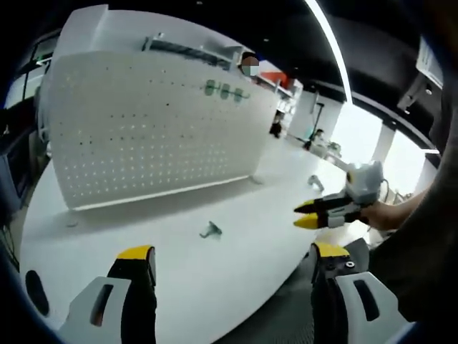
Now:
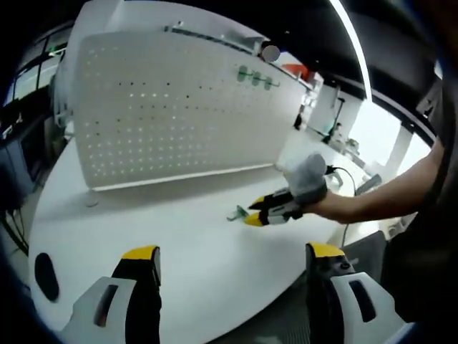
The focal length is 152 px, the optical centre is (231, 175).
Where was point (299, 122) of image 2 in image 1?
[278, 130]
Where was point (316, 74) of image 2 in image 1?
[296, 80]
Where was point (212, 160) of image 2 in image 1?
[186, 176]
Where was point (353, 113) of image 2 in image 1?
[334, 117]
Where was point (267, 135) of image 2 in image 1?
[241, 148]
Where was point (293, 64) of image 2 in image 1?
[273, 71]
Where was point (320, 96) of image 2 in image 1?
[300, 102]
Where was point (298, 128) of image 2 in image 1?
[277, 136]
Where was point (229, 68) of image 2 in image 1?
[197, 83]
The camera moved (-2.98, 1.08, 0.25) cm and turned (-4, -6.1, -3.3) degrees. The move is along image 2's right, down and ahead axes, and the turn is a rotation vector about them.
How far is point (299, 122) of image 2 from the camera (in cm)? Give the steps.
Same point in image 1: (278, 130)
Lens distortion: too large to triangulate
Depth: about 210.6 cm
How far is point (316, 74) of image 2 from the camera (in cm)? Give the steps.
Same point in image 1: (296, 80)
Lens distortion: too large to triangulate
Depth: about 346.4 cm
